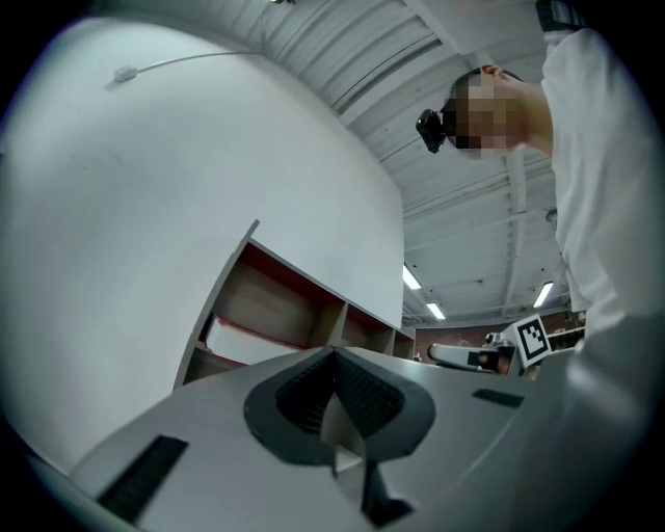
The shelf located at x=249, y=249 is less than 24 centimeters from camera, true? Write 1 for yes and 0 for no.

0

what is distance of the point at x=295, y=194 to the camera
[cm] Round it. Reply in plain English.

The point at x=295, y=194 lies at roughly 60 centimeters from the camera.

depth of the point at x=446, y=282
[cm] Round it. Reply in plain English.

The estimated depth of the point at x=446, y=282 from the camera is 290 centimeters.

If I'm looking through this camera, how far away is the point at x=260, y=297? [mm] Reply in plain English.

The camera is separated from the point at x=260, y=297 by 408 millimeters.

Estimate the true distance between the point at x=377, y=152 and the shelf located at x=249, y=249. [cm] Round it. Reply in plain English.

The point at x=377, y=152 and the shelf located at x=249, y=249 sit about 175 centimeters from each other.

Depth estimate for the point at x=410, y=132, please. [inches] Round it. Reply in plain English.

From the lens, the point at x=410, y=132 is about 46 inches away.

